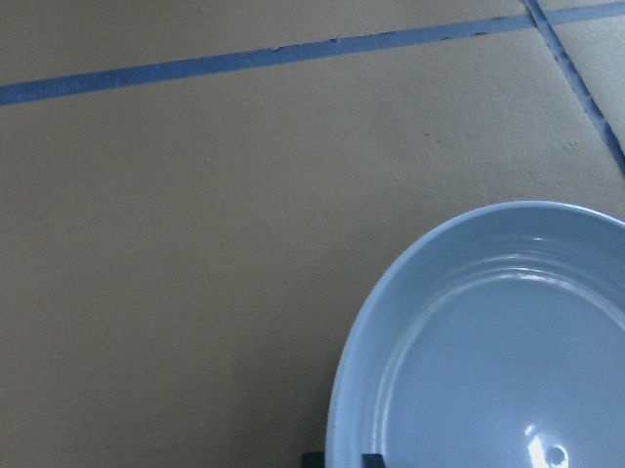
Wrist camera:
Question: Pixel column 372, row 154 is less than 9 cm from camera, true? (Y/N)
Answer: N

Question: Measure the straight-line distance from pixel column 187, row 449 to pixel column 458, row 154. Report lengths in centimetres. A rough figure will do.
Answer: 18 cm

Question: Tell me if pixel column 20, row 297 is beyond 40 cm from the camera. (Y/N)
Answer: N

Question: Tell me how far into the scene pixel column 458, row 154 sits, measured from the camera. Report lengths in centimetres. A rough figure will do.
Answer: 23 cm

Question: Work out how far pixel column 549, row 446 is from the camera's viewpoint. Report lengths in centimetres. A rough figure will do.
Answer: 18 cm

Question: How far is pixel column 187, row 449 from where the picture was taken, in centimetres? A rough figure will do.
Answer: 16 cm

